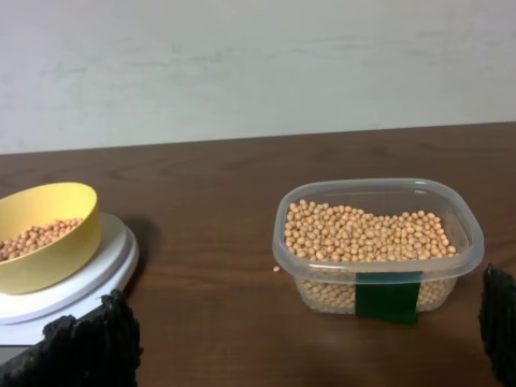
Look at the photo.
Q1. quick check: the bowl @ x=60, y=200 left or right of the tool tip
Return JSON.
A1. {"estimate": "left"}

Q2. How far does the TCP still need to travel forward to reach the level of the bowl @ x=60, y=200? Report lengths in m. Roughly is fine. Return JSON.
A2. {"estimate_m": 0.25}

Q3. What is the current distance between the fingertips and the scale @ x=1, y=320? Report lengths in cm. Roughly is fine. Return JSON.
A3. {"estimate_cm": 32}

